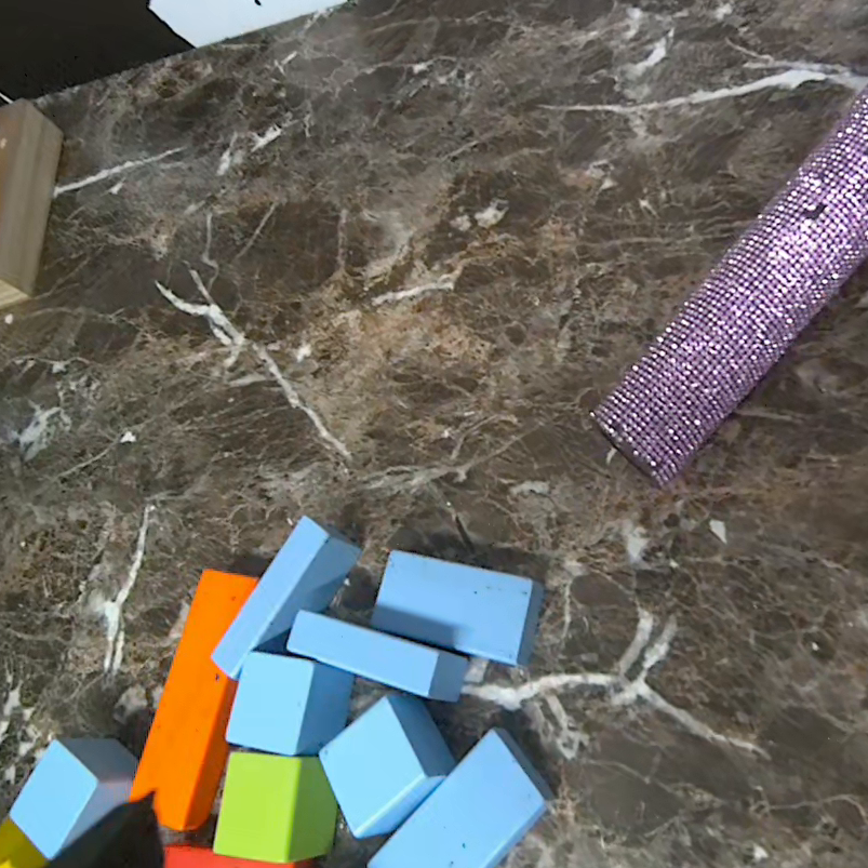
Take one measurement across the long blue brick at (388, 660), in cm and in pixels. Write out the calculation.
Physical size ≈ 6.7 cm
Edge pixels: (291, 631), (463, 683)
Size in pixels = sqrt((463 - 291)^2 + (683 - 631)^2) = 180 px
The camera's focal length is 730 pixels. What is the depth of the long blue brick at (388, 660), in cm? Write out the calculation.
Depth = focal length * physical size / size in pixels = 730 * 6.7 / 180 = 27.2 cm
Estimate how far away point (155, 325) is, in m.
0.39
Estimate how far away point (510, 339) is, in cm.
32.1
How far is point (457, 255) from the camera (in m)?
0.35
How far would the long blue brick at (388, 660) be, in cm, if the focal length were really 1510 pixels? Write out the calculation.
Depth = focal length * physical size / size in pixels = 1510 * 6.7 / 180 = 56.2 cm
